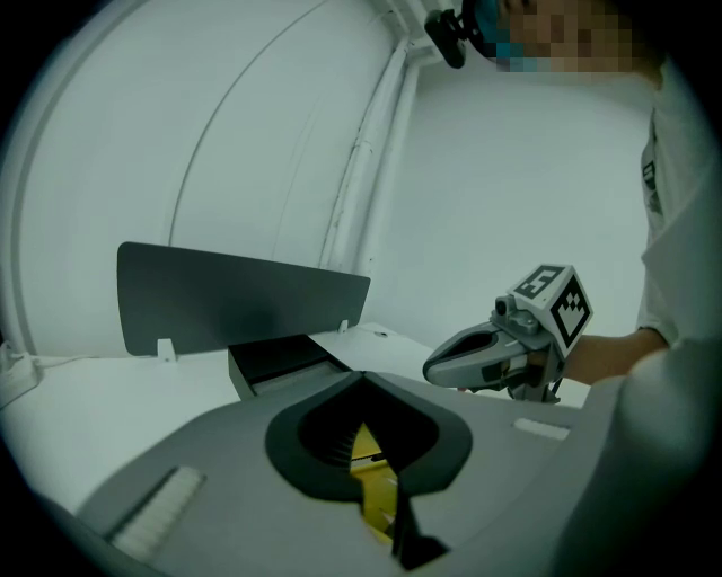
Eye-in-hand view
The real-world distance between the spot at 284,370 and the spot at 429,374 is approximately 26 cm.
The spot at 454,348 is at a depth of 19 cm.
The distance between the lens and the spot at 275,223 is 50 cm.
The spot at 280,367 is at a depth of 29 cm.
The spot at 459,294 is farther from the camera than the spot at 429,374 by 60 cm.
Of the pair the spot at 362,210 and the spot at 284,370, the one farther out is the spot at 362,210.
